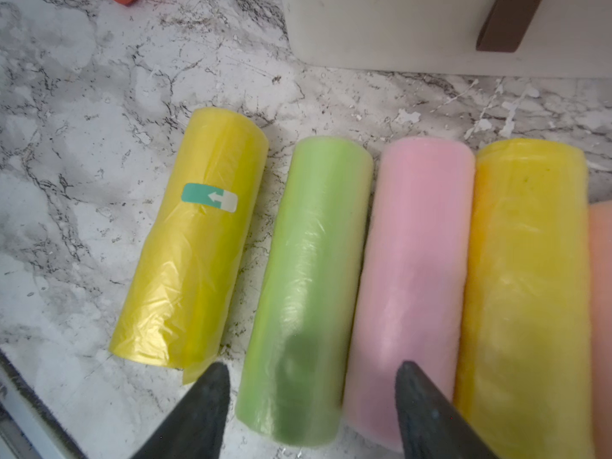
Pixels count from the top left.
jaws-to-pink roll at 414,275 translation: 4.8 cm right, then 1.0 cm up, then 4.1 cm forward
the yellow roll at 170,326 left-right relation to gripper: Left
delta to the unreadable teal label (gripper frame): 5.5 cm left, then 3.3 cm up, then 7.4 cm forward
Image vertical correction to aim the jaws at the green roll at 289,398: Down
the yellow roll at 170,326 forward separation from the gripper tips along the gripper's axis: 3.4 cm
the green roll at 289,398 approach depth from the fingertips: 1.3 cm
